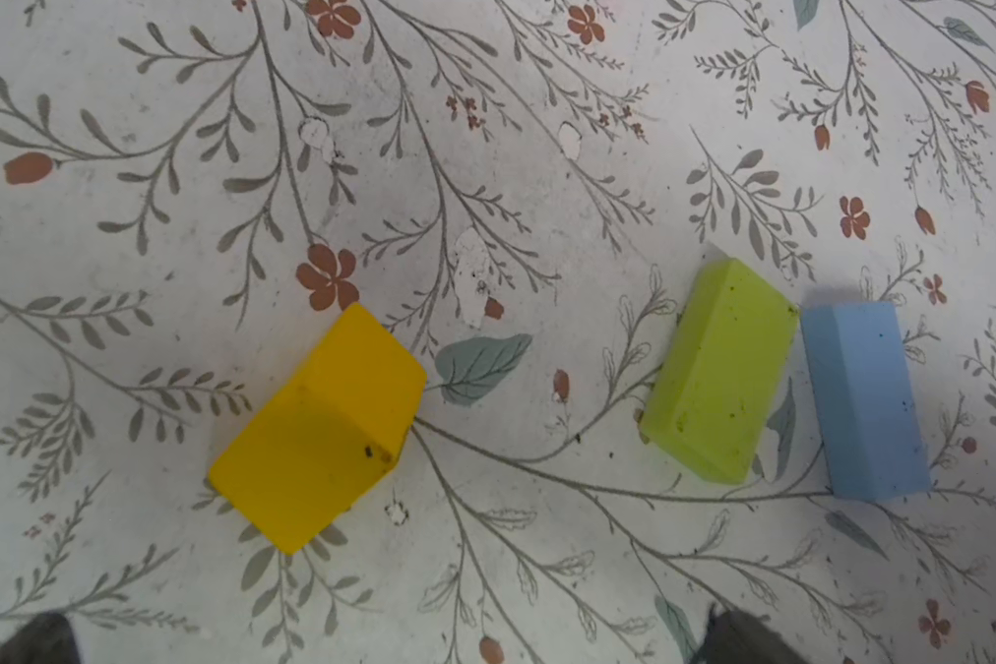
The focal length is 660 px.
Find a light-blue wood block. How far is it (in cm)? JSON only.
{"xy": [863, 400], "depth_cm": 22.0}
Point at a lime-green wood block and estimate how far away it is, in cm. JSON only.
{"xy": [720, 372], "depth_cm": 20.4}
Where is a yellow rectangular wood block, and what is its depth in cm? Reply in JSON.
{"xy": [316, 424], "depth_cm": 15.2}
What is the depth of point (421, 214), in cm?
19.8
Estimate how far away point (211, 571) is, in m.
0.16
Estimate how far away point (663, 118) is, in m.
0.23
